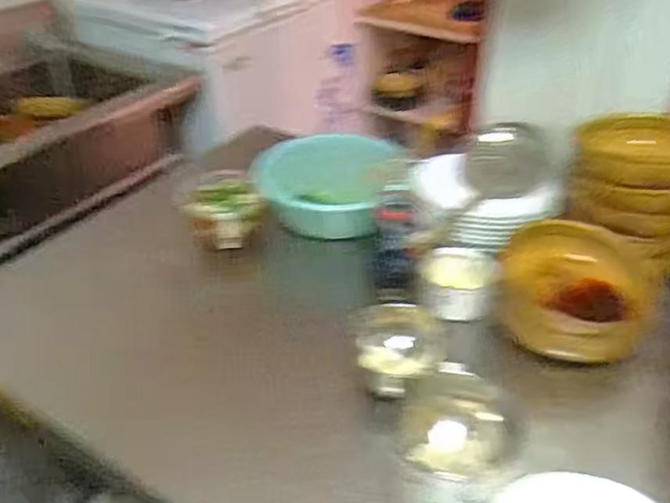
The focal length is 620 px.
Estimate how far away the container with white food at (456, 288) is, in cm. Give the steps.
Edge pixels: (417, 271), (494, 271)
Actual size ≈ 10.9 cm
Size in the image = 494 - 417 = 77 px
Depth = focal length × actual size / size in the image = 620 × 10.9 / 77 = 87.8 cm
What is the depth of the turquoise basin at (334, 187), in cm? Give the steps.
Edge pixels: (254, 159), (396, 159)
Actual size ≈ 25.8 cm
Size in the image = 396 - 254 = 142 px
Depth = focal length × actual size / size in the image = 620 × 25.8 / 142 = 112.6 cm
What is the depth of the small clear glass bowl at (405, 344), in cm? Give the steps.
Edge pixels: (398, 302), (398, 398)
Actual size ≈ 12.1 cm
Size in the image = 398 - 302 = 96 px
Depth = focal length × actual size / size in the image = 620 × 12.1 / 96 = 78.1 cm
